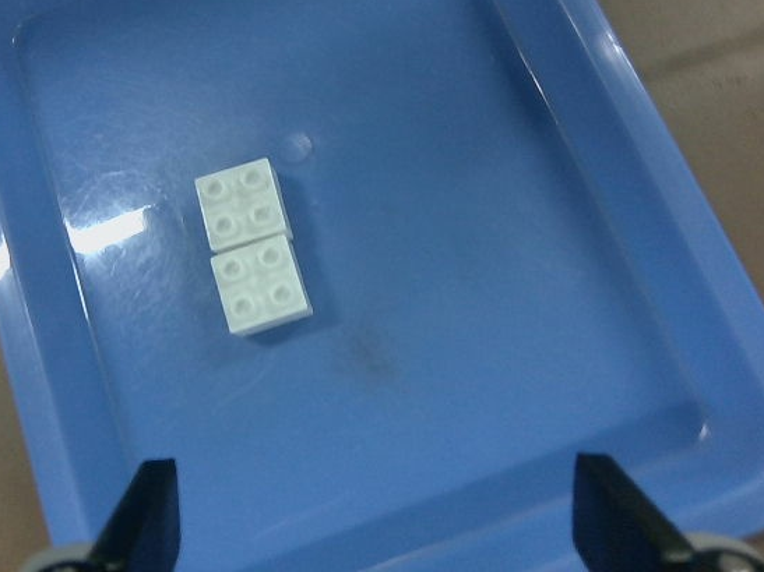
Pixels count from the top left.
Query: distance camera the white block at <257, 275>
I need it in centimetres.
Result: 25.7 centimetres
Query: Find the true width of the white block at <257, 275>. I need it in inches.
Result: 1.3 inches
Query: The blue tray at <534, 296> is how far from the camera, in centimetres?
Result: 26.2 centimetres
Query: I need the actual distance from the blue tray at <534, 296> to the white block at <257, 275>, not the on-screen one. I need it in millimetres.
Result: 112 millimetres
